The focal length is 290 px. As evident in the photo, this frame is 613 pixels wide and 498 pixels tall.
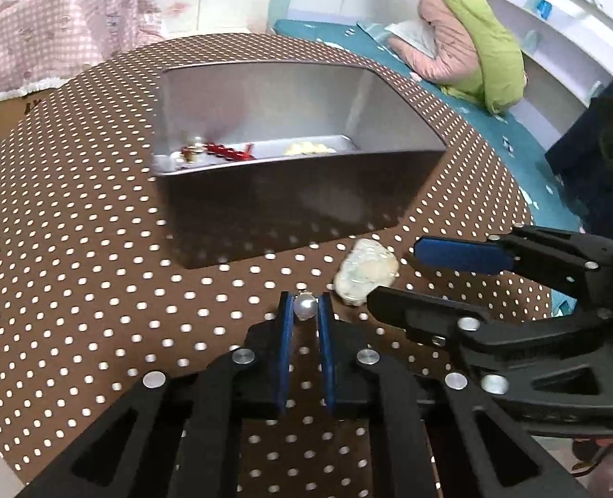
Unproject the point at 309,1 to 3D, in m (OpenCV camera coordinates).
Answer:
(0.020, -1.308, 1.112)

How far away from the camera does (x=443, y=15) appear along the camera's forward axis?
87.2 centimetres

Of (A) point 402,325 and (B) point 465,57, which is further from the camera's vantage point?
(B) point 465,57

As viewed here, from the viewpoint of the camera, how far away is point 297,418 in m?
0.114

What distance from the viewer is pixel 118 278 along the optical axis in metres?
0.129

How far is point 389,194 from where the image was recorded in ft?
0.483

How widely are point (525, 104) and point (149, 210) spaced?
69.85 inches

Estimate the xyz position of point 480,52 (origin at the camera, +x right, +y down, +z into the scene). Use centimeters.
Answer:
(75.4, -82.3, 84.9)

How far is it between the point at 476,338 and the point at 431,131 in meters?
0.113

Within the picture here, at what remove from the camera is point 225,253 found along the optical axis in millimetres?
139

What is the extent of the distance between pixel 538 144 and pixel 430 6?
901 millimetres

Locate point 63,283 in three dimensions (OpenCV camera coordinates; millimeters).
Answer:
(-134, 22, 117)

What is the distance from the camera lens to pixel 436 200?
0.683ft

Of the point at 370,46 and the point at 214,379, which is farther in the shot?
the point at 370,46

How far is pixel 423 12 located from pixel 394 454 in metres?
1.617

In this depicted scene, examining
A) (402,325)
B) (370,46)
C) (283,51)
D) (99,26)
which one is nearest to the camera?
(402,325)

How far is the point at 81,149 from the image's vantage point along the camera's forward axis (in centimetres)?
16.7

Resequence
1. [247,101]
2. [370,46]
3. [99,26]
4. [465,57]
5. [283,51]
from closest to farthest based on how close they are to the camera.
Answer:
[247,101], [283,51], [99,26], [465,57], [370,46]

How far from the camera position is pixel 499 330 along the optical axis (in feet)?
0.261

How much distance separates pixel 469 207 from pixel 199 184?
214 millimetres

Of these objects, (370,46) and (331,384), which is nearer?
(331,384)

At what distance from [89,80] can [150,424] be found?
14.17 inches

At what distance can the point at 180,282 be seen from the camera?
13.6 centimetres
